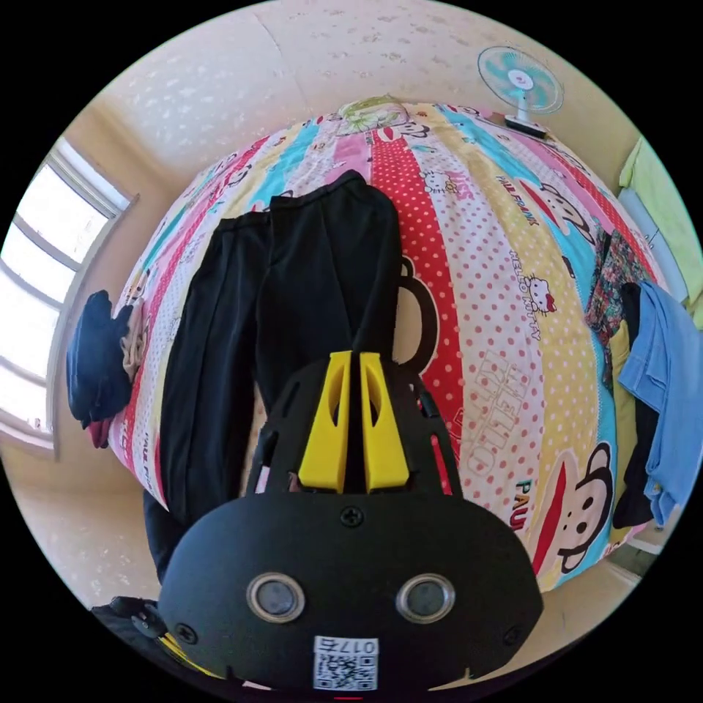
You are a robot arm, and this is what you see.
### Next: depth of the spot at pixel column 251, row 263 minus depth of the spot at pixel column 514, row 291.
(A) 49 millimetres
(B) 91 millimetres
(B) 91 millimetres

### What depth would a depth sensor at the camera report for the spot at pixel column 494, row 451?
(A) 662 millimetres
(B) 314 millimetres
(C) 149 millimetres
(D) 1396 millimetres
(C) 149 millimetres

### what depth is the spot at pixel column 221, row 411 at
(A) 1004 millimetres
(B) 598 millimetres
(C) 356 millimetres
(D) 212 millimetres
(D) 212 millimetres

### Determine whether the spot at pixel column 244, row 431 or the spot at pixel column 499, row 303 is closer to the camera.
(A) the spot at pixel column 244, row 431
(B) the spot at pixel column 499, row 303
(B) the spot at pixel column 499, row 303

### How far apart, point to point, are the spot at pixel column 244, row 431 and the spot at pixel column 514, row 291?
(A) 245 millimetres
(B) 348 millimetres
(B) 348 millimetres

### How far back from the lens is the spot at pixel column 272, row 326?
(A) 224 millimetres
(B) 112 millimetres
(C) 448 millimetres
(A) 224 millimetres

